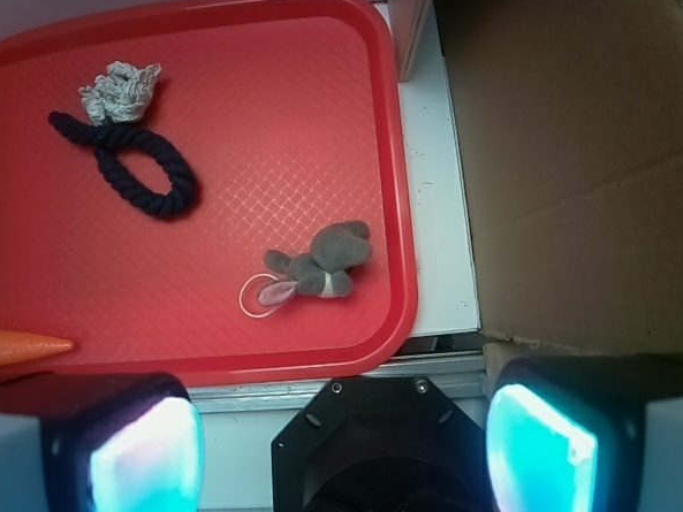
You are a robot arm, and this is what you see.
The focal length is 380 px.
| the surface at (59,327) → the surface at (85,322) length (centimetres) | 2.6 |
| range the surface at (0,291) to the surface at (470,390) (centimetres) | 41.2 |
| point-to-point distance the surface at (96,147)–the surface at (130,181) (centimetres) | 4.4 |
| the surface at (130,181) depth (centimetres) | 30.4 |
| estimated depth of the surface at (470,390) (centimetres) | 30.8 |
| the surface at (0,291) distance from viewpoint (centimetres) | 30.0 |
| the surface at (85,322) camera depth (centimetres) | 30.1 |
